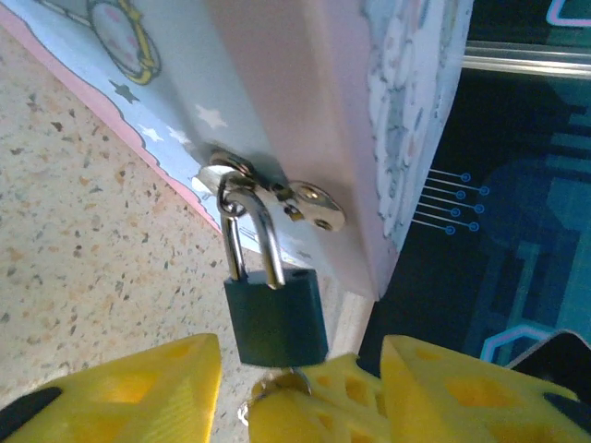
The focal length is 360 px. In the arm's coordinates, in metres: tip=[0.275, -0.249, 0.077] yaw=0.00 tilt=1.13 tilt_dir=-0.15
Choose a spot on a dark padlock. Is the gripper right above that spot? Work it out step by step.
Dark padlock: pixel (274, 314)
Where the gripper would land: (276, 342)
Gap right in the image ≈ 0.002 m
Gap up in the image ≈ 0.010 m
Image right, in the arm's axes = (cos(yaw), sin(yaw)) = (cos(0.00), sin(0.00)) = (1.000, 0.000)
Image up, in the arm's axes = (-sin(yaw), cos(yaw)) = (0.000, 1.000)
Move = gap right * image right + gap up * image up = 0.002 * (1.000, 0.000) + 0.010 * (0.000, 1.000) = (0.002, 0.010) m
Target = tip + move = (0.275, -0.249) + (0.002, 0.010) = (0.277, -0.239) m
Distance to move = sqrt(0.002^2 + 0.010^2) = 0.010 m
Lined up (within 0.02 m)? 0.010 < 0.02, so yes
